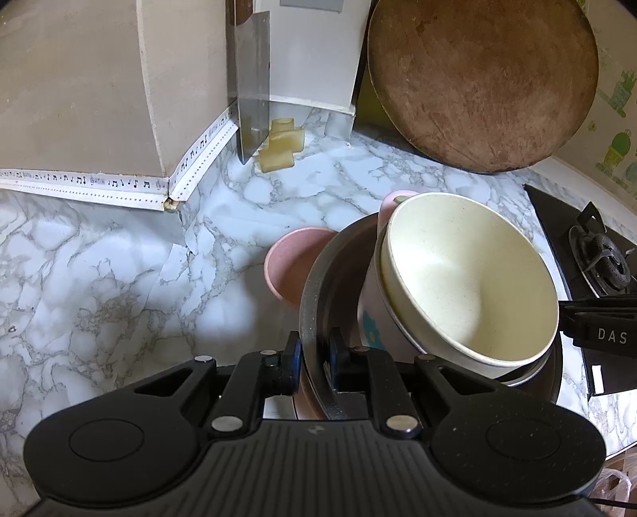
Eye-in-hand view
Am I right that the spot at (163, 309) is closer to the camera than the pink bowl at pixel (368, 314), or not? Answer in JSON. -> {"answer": false}
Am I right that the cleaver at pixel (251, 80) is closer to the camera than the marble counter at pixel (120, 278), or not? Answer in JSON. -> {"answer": false}
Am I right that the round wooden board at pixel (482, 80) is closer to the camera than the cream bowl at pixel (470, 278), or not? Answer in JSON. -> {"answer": false}
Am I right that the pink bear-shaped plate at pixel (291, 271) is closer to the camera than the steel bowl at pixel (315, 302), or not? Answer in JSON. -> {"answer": false}
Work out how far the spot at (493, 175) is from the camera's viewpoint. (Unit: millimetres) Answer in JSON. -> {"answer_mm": 454}
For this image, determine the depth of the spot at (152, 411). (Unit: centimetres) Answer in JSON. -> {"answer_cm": 5.7}
